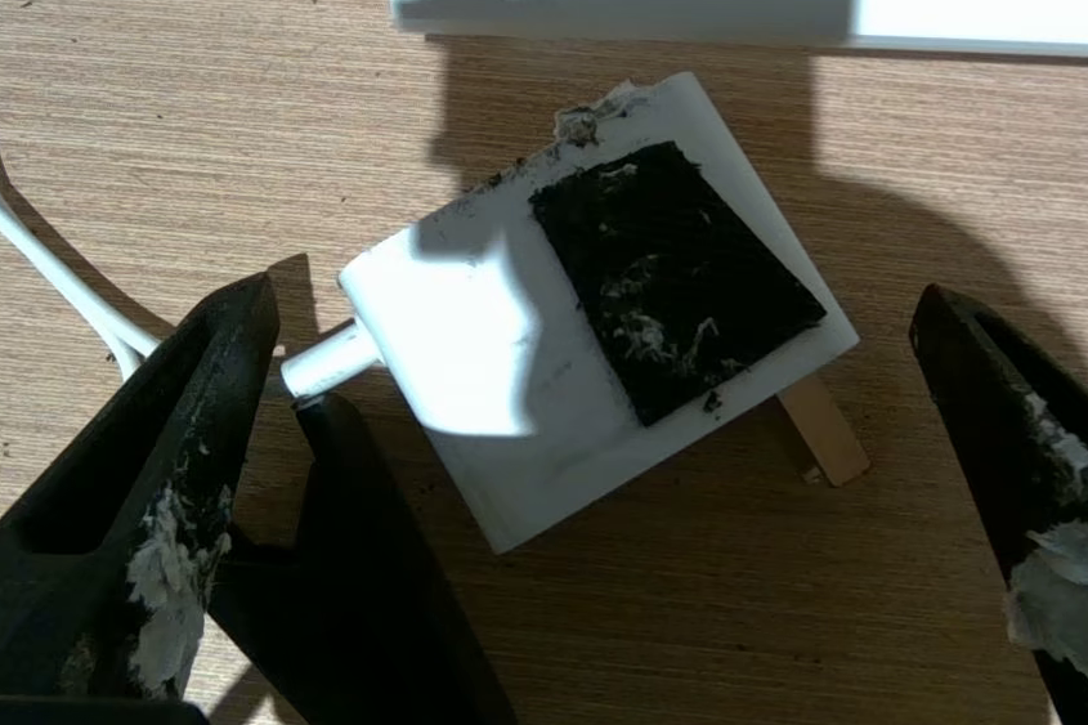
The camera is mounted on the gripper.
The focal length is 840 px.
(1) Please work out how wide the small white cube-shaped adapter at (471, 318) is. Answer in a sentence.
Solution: The breadth of the small white cube-shaped adapter at (471, 318) is about 52 mm.
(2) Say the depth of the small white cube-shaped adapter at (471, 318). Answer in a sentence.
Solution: The estimated depth of the small white cube-shaped adapter at (471, 318) from the camera is 104 mm.
